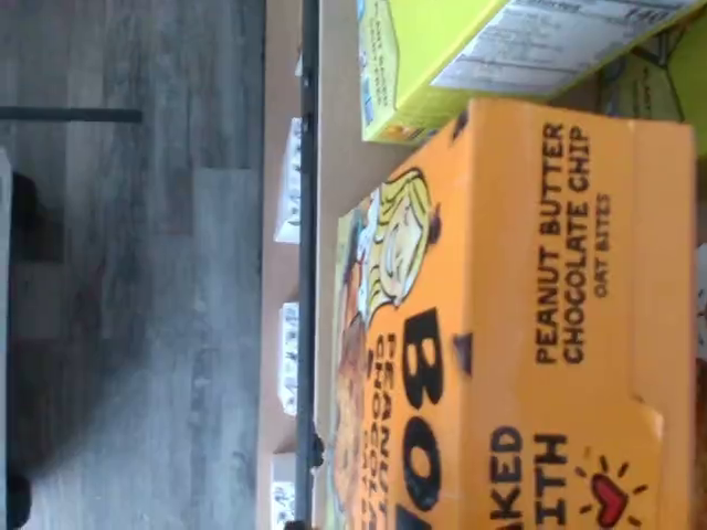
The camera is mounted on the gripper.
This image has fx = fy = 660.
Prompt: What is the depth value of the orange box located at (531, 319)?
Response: 12.7 cm

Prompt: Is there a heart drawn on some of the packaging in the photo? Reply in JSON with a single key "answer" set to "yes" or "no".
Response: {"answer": "yes"}

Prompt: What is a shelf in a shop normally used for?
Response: Holding goods for sale

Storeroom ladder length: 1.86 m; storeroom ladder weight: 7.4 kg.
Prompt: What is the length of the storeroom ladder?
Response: 1.86 m

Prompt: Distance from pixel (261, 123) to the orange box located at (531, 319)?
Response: 94.8 cm

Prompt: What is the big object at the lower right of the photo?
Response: A box of oat bites

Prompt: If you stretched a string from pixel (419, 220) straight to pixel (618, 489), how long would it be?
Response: 7.0 cm

